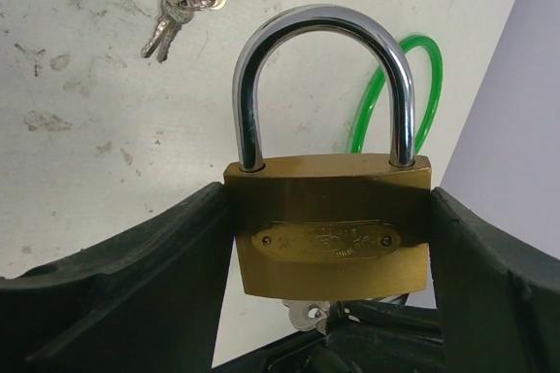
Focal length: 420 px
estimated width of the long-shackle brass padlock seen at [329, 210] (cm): 5.6
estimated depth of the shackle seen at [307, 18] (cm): 12.8
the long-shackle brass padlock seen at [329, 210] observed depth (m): 0.136
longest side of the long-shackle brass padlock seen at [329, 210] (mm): 98
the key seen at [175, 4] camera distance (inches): 9.6
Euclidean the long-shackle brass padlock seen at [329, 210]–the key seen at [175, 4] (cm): 17.6
